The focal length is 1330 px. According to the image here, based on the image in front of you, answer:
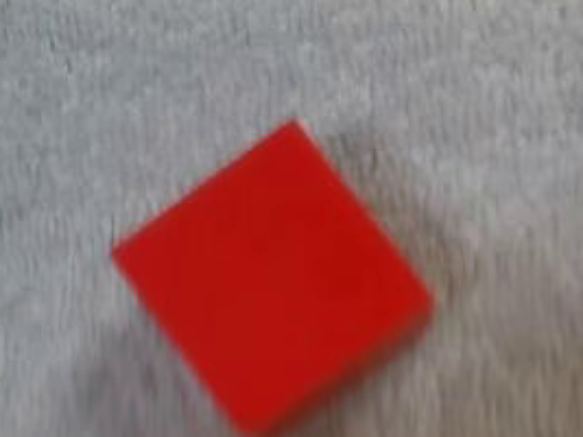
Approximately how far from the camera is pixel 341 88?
256 mm

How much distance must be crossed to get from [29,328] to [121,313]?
1.8cm

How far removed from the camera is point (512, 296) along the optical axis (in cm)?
24.8

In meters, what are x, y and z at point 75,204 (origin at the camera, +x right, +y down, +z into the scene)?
(-0.041, -0.003, 0.254)

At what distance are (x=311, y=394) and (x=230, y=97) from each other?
0.231 ft

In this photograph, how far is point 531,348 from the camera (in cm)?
24.6

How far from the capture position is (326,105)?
10.07 inches

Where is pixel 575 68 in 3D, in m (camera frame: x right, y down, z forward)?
(0.053, -0.028, 0.255)

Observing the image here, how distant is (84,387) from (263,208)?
0.058 metres

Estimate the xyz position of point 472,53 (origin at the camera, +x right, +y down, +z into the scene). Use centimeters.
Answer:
(3.4, -3.1, 25.7)

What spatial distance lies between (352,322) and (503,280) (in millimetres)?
48

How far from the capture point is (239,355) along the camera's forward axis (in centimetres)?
21.0

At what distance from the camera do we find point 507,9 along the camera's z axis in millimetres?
258

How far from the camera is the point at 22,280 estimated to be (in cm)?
25.1

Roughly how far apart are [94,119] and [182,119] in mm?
17

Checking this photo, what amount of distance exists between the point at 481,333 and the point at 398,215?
27mm

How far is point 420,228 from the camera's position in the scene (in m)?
0.251

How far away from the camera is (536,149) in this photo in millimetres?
253
